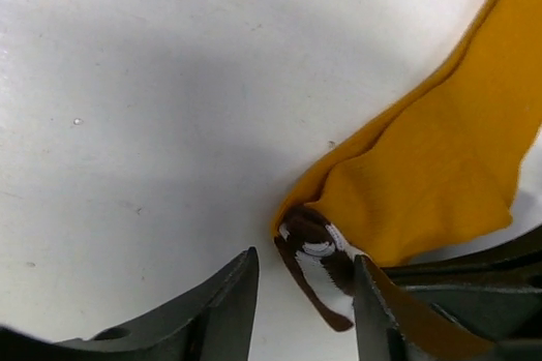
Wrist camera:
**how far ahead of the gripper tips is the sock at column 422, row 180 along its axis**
Estimated 5.1 cm.

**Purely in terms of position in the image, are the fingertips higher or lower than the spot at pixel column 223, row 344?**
The fingertips are higher in the image.

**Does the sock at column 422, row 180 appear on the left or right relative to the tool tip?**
From what I can see, right.

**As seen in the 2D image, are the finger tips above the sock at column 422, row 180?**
No.

